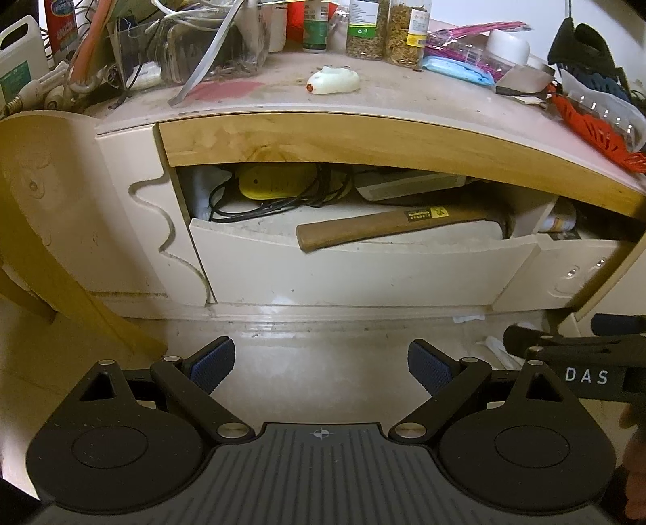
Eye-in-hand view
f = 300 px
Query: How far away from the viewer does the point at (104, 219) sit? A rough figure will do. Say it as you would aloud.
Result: twelve inches
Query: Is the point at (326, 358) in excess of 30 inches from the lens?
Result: no
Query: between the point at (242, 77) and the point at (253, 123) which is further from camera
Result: the point at (242, 77)
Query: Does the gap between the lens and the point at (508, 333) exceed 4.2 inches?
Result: yes
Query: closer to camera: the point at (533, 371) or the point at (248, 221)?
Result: the point at (533, 371)
